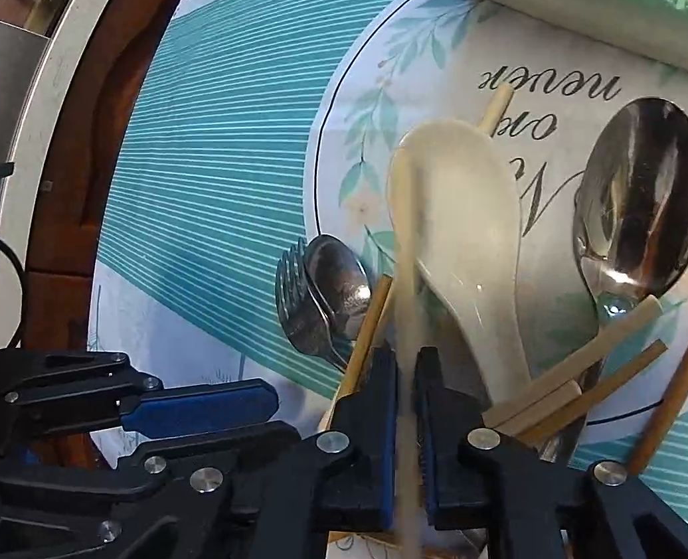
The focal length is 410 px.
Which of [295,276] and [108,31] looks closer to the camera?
[295,276]

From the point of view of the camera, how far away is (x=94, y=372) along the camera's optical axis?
5.64 inches

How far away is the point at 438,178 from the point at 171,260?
0.157m

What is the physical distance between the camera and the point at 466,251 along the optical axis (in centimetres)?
11.2

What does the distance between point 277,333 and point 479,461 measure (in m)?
0.102

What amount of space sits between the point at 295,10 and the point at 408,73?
0.092m

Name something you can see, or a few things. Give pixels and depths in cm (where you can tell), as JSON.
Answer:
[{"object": "chopstick", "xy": [410, 358]}, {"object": "pale spoon", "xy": [459, 232], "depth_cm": 11.4}]

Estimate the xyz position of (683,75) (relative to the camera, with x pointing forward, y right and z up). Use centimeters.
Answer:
(7.6, 9.6, 5.9)

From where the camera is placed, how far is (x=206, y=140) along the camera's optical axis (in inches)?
8.05

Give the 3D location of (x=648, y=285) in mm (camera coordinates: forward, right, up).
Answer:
(81, 75, -2)

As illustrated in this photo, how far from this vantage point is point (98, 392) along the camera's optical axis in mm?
131

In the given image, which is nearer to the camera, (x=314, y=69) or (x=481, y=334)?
(x=481, y=334)

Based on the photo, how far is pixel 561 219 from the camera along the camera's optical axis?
0.098 metres

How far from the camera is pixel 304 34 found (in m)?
0.169

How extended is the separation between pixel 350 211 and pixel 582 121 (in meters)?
0.082

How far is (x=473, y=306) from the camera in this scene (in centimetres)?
10.9

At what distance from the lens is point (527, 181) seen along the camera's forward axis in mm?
105

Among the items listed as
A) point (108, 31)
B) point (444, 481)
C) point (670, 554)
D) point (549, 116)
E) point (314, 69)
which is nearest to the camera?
point (670, 554)
